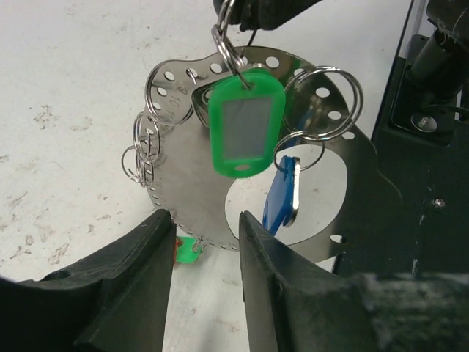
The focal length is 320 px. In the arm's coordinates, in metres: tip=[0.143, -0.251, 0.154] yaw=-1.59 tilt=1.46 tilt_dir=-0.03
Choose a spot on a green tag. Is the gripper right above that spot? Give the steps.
Green tag: pixel (245, 111)
Going straight down, the gripper lands at: (201, 292)
Error right in the picture ≈ 0.013 m
Error up in the picture ≈ 0.010 m
Picture right, in the arm's axes = (cos(yaw), sin(yaw)) = (cos(-1.59), sin(-1.59)) = (-0.019, -1.000)
Picture up, in the arm's axes = (-sin(yaw), cos(yaw)) = (1.000, -0.019)
Move = error right × picture right + error up × picture up = 0.013 × (-0.019, -1.000) + 0.010 × (1.000, -0.019) = (0.010, -0.013) m
Goal = tip + move = (0.143, -0.251) + (0.010, -0.013) = (0.153, -0.264) m
Distance to move = √(0.010² + (-0.013)²) = 0.016 m
Lined up (within 0.02 m)? 0.016 < 0.02, so yes
